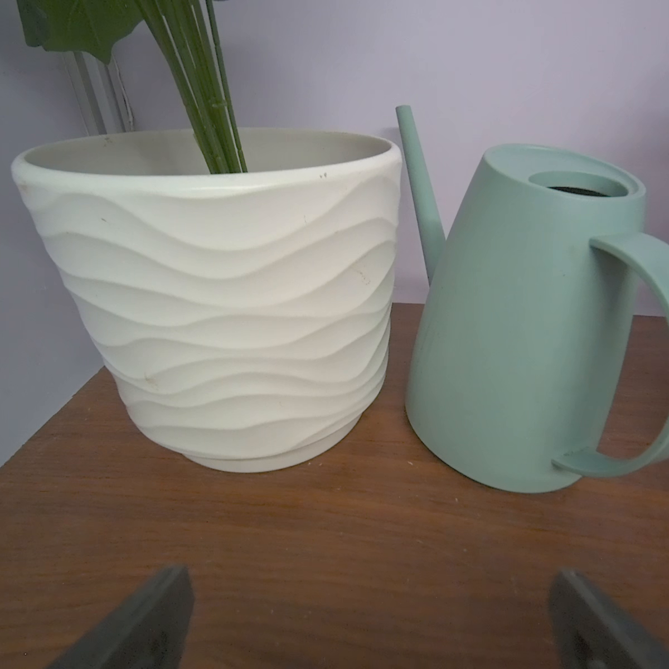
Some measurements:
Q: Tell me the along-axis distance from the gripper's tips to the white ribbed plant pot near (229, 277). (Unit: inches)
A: 4.2 in
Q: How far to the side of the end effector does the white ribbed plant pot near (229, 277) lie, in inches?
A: Left: 2.4 in
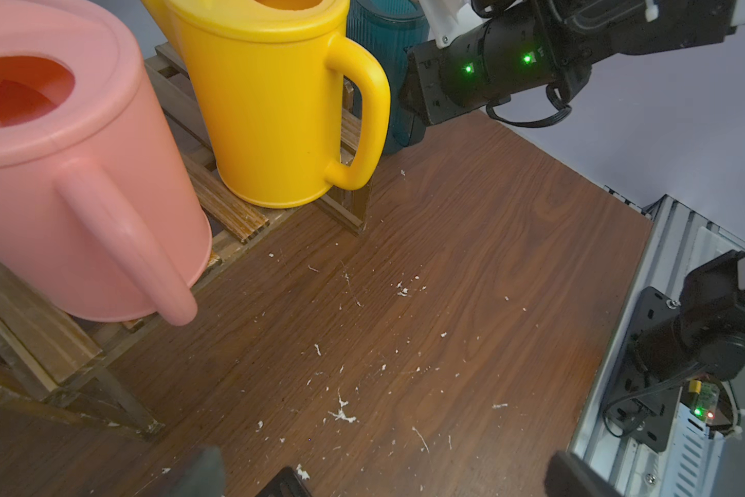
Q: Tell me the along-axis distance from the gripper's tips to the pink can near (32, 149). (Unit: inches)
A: 2.2 in
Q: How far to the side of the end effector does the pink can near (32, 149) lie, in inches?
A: Left: 4.6 in
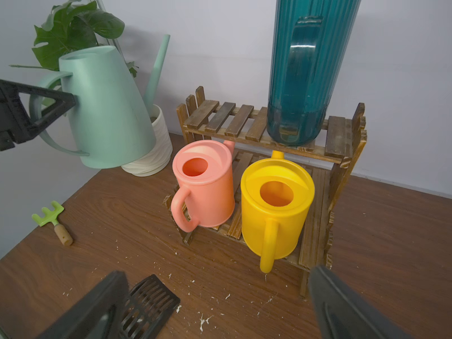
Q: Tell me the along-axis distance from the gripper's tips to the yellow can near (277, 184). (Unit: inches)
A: 6.2 in
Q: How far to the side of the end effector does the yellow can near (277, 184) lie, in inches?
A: Right: 3.4 in
